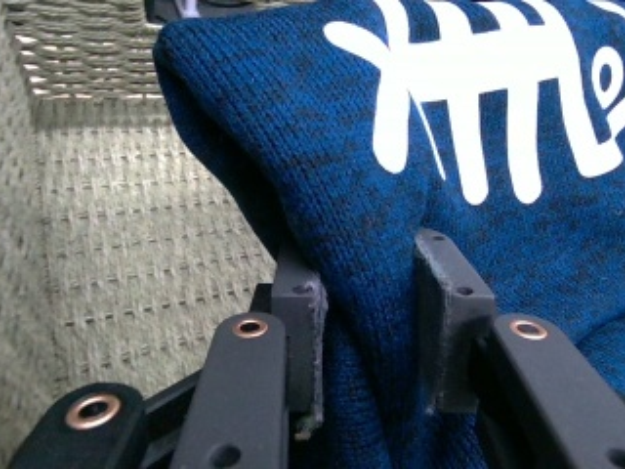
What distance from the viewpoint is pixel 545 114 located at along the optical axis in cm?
13.6

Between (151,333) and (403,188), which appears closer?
(403,188)

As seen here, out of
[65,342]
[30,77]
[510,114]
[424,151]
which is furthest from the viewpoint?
[30,77]

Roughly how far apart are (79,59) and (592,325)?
361 millimetres

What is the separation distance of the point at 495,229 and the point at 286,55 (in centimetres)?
7.6

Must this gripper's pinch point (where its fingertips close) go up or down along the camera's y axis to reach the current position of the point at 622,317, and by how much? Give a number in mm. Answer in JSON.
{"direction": "down", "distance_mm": 22}

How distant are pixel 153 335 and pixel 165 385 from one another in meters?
0.03

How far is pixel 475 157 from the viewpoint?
0.12 metres

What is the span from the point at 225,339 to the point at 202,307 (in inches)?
8.53

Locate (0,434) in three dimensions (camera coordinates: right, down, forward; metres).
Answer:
(-0.097, 0.062, 0.134)

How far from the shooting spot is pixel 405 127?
0.309ft

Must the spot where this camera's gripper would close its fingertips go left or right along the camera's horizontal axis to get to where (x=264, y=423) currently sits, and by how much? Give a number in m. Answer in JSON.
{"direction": "left", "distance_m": 0.019}

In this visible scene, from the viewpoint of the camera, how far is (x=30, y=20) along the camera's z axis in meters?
0.29

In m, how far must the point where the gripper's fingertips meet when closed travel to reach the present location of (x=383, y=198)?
0.03

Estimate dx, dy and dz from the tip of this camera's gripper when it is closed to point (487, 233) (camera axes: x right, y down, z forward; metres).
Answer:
(0.036, -0.008, 0.006)

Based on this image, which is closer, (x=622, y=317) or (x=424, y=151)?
(x=424, y=151)

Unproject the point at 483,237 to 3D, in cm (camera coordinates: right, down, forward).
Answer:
(4.8, 0.1, 11.8)

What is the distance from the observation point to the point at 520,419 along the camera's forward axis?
0.06m

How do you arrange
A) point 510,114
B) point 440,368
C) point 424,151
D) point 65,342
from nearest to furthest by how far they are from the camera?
point 440,368, point 424,151, point 510,114, point 65,342

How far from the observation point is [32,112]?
31.8 cm

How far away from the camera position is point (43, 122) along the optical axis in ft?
1.06

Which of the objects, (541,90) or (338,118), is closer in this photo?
(338,118)

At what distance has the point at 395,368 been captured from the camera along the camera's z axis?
0.09 metres

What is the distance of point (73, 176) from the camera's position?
11.97 inches

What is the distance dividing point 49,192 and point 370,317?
11.19 inches

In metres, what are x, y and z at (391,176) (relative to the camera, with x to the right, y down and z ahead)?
(0.017, -0.012, 0.090)

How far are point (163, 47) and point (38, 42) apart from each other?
29.0 cm
